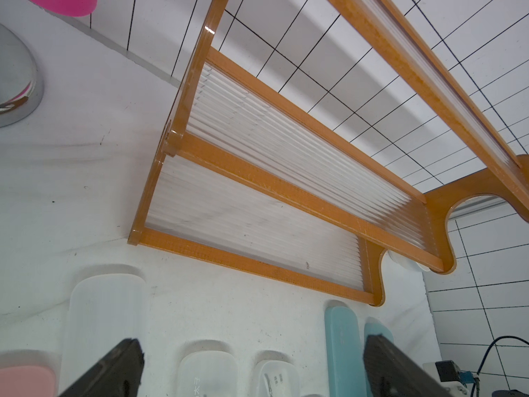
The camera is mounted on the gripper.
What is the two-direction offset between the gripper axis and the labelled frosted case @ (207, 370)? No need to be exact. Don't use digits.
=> five centimetres left; twenty-one centimetres down
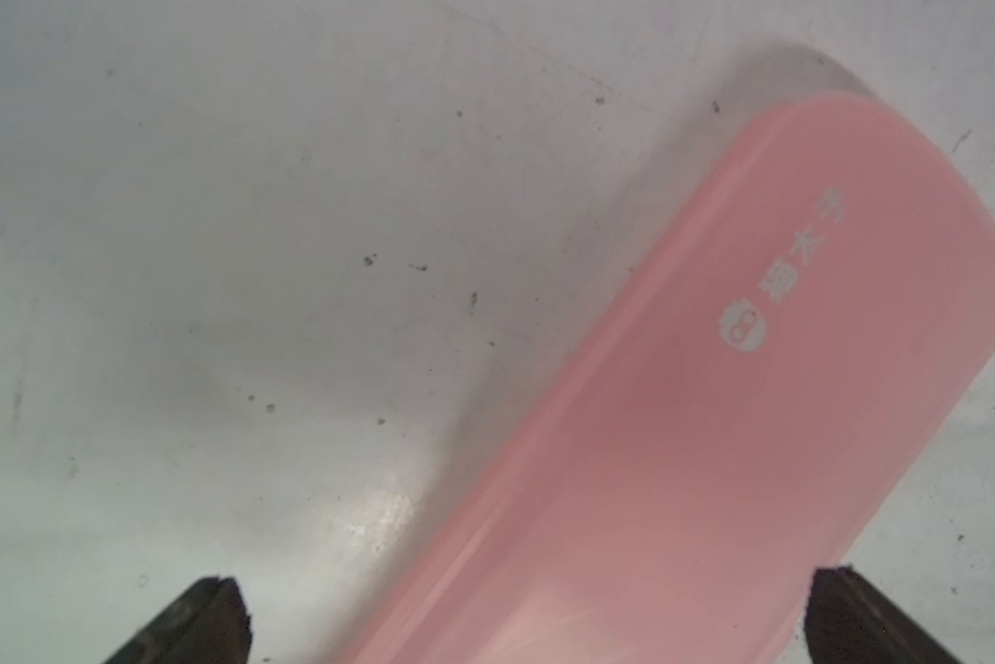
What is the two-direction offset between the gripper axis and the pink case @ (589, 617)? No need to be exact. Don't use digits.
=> two centimetres right; five centimetres down
